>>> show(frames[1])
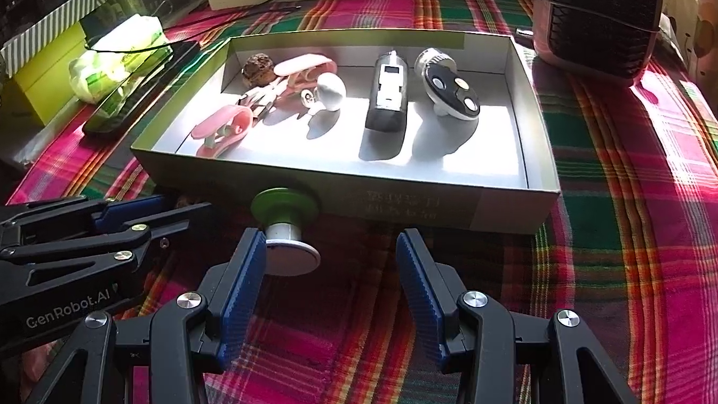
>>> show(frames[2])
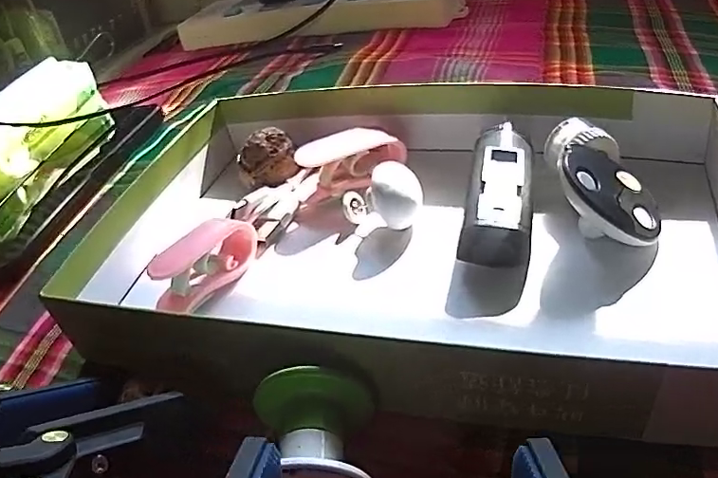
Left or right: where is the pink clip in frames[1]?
left
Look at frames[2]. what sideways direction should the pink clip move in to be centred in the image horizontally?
right
